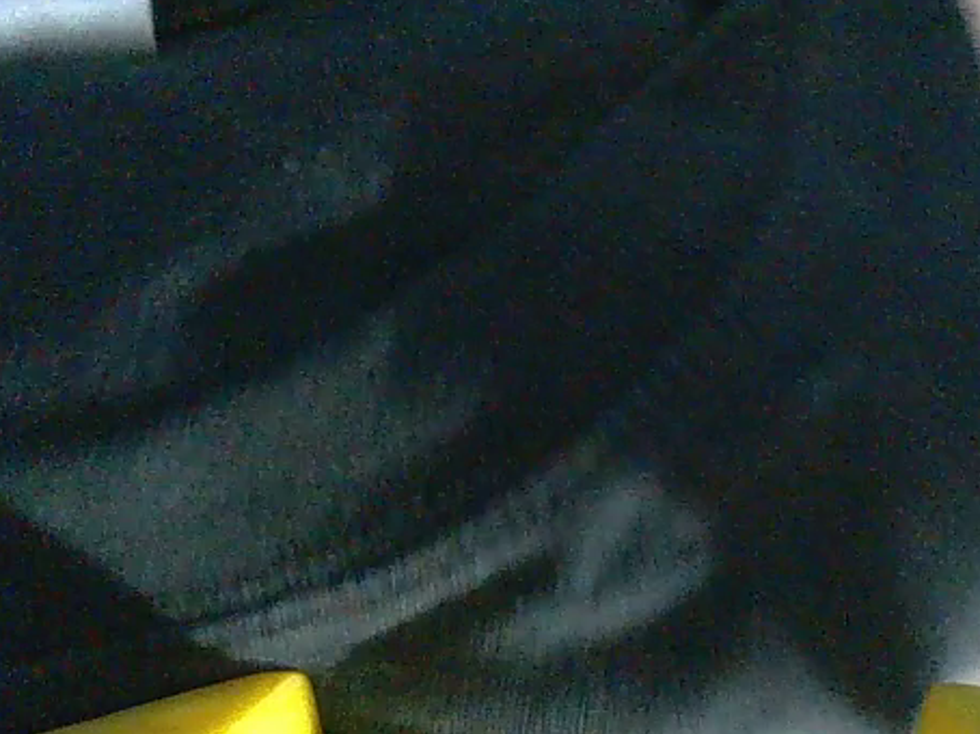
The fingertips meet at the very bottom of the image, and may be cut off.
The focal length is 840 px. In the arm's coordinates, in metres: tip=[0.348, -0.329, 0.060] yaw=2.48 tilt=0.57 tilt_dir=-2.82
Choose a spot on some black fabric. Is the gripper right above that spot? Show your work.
Black fabric: at (523, 337)
Where the gripper would land: (600, 712)
Error right in the image ≈ -0.008 m
Error up in the image ≈ 0.043 m
Image right, in the arm's axes = (cos(yaw), sin(yaw)) = (cos(2.48), sin(2.48)) = (-0.789, 0.614)
Image up, in the arm's axes = (-sin(yaw), cos(yaw)) = (-0.614, -0.789)
Move = error right × image right + error up × image up = -0.008 × (-0.789, 0.614) + 0.043 × (-0.614, -0.789) = (-0.020, -0.039) m
Target = tip + move = (0.348, -0.329) + (-0.020, -0.039) = (0.328, -0.368) m
Length of the move = √((-0.020)² + (-0.039)²) = 0.044 m
Lined up (within 0.02 m)? 0.044 ≥ 0.02, so no
